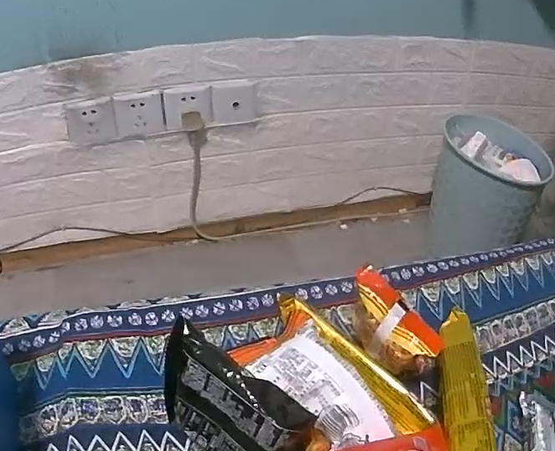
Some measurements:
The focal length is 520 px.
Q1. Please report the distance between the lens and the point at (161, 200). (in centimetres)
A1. The point at (161, 200) sits about 99.5 cm away.

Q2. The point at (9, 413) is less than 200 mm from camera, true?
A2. no

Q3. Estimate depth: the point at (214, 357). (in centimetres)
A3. That's 30.5 cm.

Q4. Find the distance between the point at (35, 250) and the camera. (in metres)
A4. Close to 0.963 m.

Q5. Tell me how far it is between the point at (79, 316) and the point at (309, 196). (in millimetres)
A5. Around 763 mm.

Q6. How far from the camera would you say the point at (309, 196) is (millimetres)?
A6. 1104 mm.

